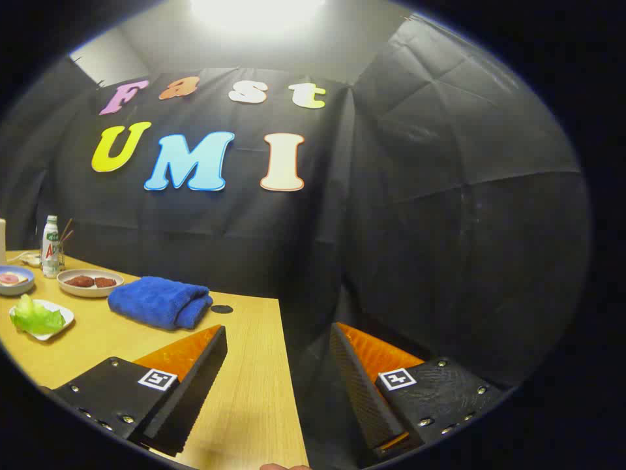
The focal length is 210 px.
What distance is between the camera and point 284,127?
30.38 inches

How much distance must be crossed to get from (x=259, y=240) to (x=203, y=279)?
0.261 meters

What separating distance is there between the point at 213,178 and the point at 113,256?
1.827ft

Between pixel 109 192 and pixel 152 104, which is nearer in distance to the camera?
pixel 109 192

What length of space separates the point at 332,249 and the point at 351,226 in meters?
0.118

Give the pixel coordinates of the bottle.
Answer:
[50, 247]

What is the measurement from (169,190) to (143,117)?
546mm

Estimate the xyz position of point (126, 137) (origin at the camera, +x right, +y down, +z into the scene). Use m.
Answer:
(-0.826, -0.542, 0.562)

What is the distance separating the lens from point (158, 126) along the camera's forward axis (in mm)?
615

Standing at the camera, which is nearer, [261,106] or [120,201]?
[120,201]

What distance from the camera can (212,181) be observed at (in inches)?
26.57

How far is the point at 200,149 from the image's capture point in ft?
2.178

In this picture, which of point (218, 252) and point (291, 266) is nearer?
point (218, 252)

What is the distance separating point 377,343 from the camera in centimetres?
11.2

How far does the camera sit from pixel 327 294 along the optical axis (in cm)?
77.7

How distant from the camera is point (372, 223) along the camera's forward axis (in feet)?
2.241

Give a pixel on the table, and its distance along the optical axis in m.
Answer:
(247, 365), 0.237 m

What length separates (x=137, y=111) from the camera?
573 millimetres

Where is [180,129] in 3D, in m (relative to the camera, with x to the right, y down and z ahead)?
(-0.531, -0.524, 0.644)
